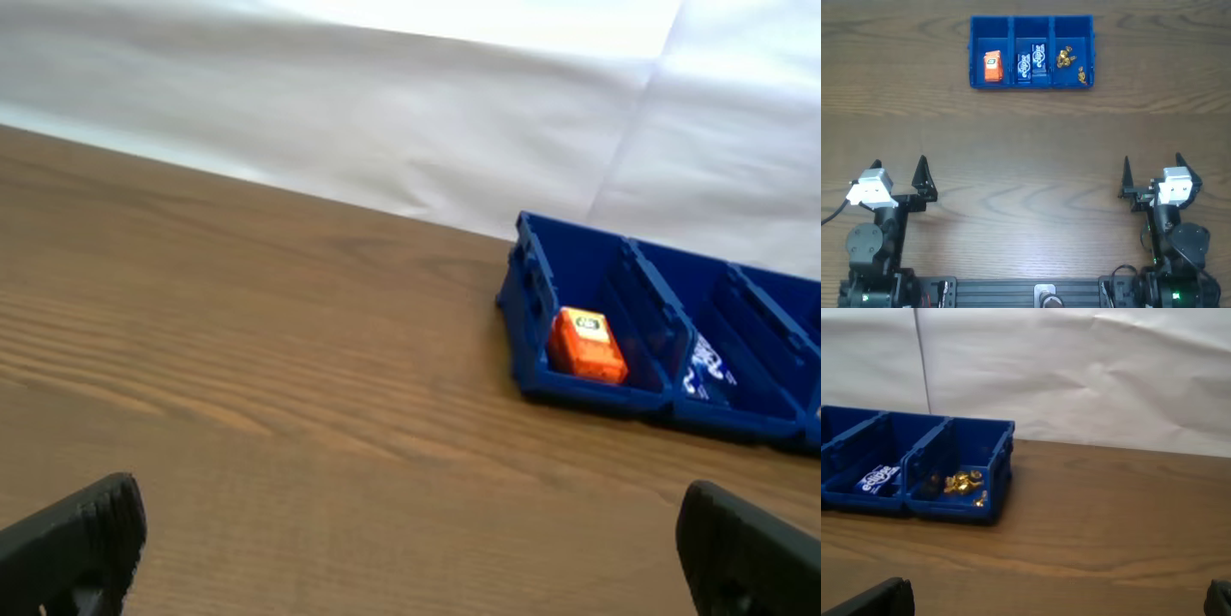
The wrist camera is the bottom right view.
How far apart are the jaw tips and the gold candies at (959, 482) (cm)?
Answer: 37.8
